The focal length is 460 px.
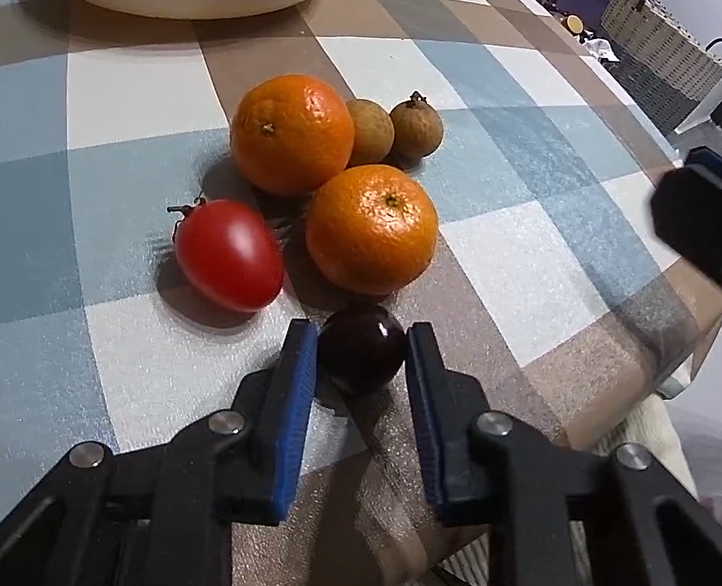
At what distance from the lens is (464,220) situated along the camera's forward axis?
0.21 m

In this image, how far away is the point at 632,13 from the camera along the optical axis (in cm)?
90.5

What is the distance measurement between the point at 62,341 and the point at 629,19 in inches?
53.23

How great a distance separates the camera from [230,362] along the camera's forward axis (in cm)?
14.5

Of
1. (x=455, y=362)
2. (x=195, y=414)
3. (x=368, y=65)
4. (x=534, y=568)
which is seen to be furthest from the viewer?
(x=368, y=65)

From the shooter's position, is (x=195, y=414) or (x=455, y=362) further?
(x=455, y=362)

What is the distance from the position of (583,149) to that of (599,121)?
64 mm

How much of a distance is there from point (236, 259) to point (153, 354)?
0.139ft

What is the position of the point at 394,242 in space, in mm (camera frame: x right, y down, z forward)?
(11, -16, 149)

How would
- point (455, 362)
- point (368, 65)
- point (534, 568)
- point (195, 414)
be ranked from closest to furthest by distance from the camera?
point (534, 568) → point (195, 414) → point (455, 362) → point (368, 65)

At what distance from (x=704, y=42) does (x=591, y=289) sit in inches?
70.31

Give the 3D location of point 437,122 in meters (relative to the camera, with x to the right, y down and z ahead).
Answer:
(0.036, -0.078, 0.203)

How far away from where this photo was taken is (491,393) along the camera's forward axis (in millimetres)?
170

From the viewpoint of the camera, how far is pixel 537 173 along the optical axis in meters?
0.25

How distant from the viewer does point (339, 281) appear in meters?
0.16

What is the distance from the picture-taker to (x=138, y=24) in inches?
8.08

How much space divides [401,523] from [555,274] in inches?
5.48

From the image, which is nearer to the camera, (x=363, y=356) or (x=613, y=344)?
(x=363, y=356)

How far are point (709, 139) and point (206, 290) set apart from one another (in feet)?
7.98

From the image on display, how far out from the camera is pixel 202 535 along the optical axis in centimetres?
5.8

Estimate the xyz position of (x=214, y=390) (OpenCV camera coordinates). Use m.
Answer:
(-0.046, 0.032, 0.139)

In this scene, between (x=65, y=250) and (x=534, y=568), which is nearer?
(x=534, y=568)

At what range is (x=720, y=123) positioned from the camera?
6.019ft
